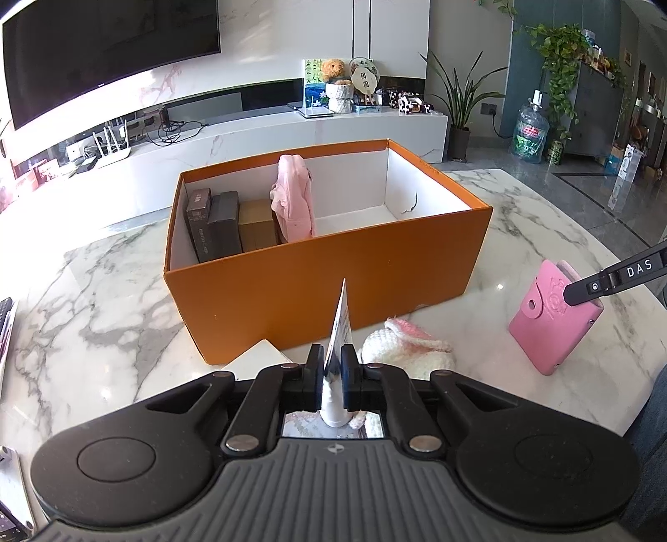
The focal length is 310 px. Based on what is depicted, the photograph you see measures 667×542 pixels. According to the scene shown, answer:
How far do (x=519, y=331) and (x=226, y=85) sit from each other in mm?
1634

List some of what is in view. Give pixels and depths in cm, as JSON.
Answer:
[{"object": "stiff orange box", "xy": [317, 271], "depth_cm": 24.5}]

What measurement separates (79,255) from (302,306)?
1.513ft

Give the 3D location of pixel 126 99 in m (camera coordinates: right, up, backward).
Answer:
(-1.052, 0.901, -1.120)

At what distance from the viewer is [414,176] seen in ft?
1.263

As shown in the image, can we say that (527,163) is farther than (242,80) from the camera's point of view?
Yes

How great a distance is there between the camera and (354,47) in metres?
1.359

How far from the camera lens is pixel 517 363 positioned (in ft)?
0.903

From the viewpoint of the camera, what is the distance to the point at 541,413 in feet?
0.199

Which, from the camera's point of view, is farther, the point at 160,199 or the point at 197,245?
the point at 160,199

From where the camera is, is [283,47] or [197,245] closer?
[197,245]

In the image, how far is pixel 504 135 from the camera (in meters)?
2.052

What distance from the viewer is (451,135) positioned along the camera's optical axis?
1.698 metres

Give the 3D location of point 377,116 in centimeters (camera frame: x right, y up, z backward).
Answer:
(22.3, 83.0, -144.2)

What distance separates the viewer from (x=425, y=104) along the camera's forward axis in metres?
1.536

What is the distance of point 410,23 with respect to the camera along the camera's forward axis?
4.318 feet

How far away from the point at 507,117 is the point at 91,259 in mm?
2657

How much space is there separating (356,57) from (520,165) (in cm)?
137.5
